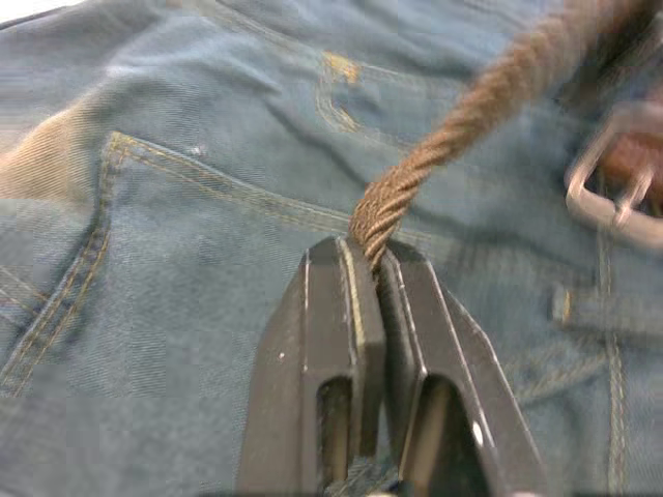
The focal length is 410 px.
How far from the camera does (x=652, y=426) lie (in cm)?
12.6

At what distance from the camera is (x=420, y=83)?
21.6 cm

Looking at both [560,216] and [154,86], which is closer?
[560,216]

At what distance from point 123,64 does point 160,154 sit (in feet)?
0.28

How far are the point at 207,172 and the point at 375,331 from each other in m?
0.15

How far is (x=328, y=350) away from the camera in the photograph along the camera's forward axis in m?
0.06

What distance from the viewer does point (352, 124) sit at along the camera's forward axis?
0.20 meters

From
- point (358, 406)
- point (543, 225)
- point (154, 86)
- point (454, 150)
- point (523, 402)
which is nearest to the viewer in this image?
point (358, 406)

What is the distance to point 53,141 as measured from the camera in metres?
0.20

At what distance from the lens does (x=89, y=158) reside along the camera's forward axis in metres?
0.19

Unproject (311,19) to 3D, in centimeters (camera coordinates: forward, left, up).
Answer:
(24.3, 1.1, 13.7)

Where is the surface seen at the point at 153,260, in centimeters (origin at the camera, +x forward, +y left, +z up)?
(17.4, 7.6, -0.5)

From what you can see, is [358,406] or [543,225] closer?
[358,406]

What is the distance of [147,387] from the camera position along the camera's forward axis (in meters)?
0.15

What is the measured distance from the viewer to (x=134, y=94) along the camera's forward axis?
0.708ft

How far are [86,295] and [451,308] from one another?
0.520 ft

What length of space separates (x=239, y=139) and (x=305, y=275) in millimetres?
145
